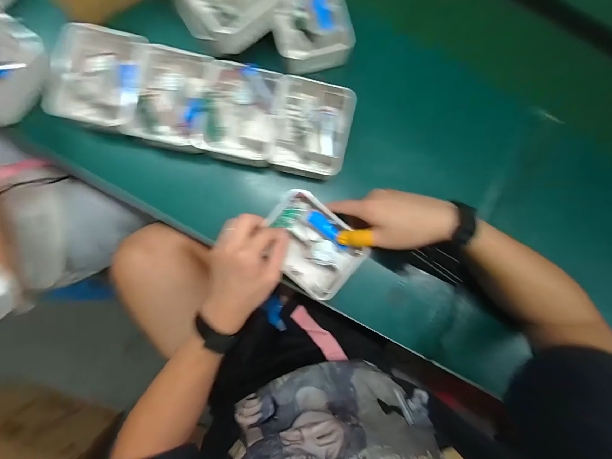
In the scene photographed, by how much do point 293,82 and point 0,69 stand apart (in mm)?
383

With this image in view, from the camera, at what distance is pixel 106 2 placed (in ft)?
1.197

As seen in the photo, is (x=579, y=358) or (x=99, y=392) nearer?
(x=579, y=358)

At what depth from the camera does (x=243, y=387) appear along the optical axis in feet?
1.481

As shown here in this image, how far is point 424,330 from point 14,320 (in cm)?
135.7

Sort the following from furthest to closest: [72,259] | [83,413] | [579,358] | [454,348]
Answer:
1. [83,413]
2. [72,259]
3. [454,348]
4. [579,358]

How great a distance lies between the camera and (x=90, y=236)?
20.83 inches

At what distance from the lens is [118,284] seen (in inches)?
17.21

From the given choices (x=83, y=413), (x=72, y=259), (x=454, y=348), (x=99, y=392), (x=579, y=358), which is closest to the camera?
(x=579, y=358)

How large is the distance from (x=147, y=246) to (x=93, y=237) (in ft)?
0.608

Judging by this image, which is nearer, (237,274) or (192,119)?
(237,274)

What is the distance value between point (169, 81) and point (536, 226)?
0.569 meters

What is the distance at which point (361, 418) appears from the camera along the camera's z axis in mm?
356

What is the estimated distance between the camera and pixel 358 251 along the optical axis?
0.345 m

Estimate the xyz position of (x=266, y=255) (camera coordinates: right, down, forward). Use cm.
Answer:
(-4.9, 3.2, 32.5)

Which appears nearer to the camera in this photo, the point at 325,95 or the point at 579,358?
the point at 579,358

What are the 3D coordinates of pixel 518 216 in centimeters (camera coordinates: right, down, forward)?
(34.8, -2.1, 42.9)

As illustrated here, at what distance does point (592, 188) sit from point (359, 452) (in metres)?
0.353

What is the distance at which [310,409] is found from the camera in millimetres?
401

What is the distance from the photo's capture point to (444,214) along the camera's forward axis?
0.285 meters

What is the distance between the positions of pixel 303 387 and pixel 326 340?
9.3cm

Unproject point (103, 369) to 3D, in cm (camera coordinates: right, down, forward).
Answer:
(-86.4, 59.6, 111.5)

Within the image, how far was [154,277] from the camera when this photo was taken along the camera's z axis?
0.443 m
